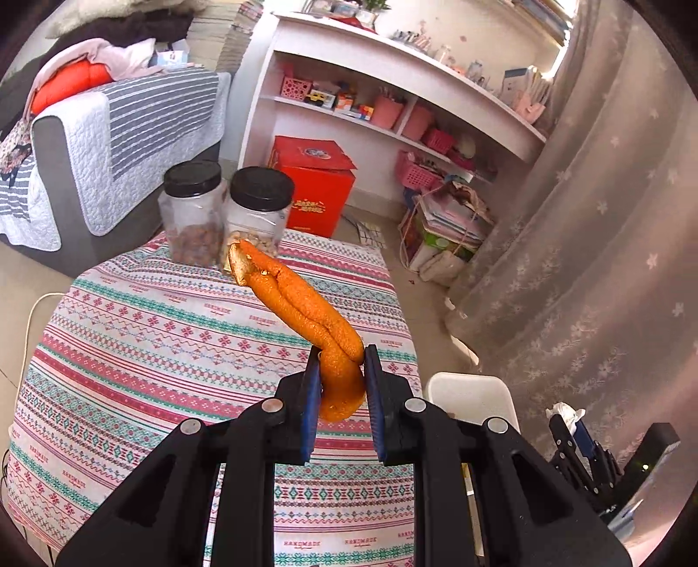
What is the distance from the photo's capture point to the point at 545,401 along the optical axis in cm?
50.7

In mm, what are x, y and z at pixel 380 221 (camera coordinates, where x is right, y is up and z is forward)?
(178, 327, 1280)

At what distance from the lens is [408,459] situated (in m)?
0.06

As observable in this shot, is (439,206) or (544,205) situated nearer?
(544,205)

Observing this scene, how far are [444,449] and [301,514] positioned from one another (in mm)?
278

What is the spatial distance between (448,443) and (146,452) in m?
0.32

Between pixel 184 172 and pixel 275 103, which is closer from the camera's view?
pixel 184 172

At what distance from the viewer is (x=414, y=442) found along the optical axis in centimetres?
6.5

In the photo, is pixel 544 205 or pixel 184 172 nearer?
pixel 184 172

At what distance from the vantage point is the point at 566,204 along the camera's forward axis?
49.4 centimetres

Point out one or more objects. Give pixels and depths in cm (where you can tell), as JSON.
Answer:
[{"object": "patterned tablecloth", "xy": [153, 340], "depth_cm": 29.1}, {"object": "long orange peel", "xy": [301, 305], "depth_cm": 11.2}, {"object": "sofa", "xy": [109, 144]}, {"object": "red box", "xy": [319, 188], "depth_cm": 82.3}]

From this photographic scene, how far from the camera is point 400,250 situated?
3.541ft

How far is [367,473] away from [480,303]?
0.66m

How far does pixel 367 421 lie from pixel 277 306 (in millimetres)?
282

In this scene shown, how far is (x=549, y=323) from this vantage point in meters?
0.48

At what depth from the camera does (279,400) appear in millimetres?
78

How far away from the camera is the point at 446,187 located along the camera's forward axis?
0.89 meters

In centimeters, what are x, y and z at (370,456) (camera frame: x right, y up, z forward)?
(3.5, -21.7, 29.7)
